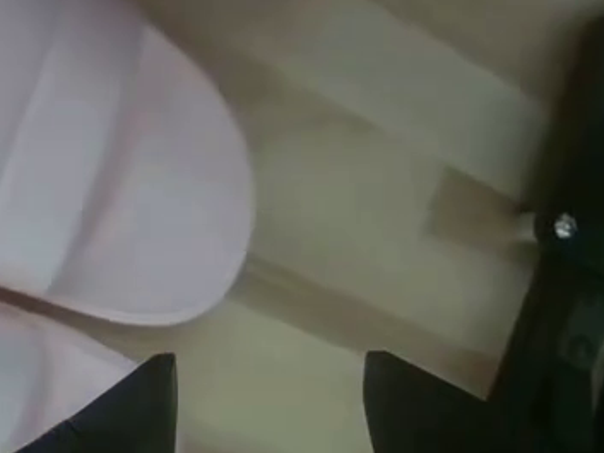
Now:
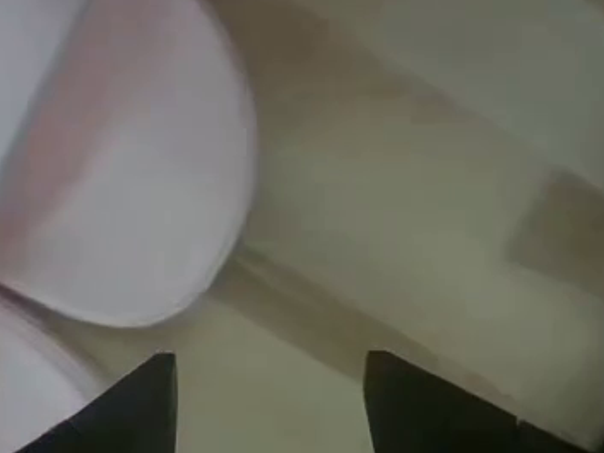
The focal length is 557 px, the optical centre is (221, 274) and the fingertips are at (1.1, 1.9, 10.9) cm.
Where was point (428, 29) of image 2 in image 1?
[346, 70]
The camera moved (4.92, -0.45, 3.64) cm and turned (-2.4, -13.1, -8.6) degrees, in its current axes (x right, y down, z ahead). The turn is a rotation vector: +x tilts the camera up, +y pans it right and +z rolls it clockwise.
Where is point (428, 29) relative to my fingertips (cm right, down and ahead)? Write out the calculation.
Same point in image 1: (346, 70)
Lens distortion: small
Without the rotation = (346, 70) rotated by (2.4, 13.1, 8.6) degrees = (528, 57)
Disparity in x = 528 − 428 = 100 px
Pixels from centre = 528 − 221 = 307 px
Depth = (focal length × move right − pixels from centre × move ahead) / disparity = (557 × 4.92 − 307 × 3.64) / 100 = (2740.44 − 1117.48) / 100 = 1622.96 / 100 = 16.2 cm
Right of the camera = (x − centre x) × depth / focal length = (428 − 221) × 16.2 / 557 = 6.0 cm
Down from the camera = (y − centre y) × depth / focal length = (29 − 274) × 16.2 / 557 = -7.1 cm
From the fingertips = (right, down, depth) − fingertips = (6.0, -7.1, 16.2) − (1.1, 1.9, 10.9) = (4.9, -9.0, 5.3) cm
Would closing now pinch that exact spot? no
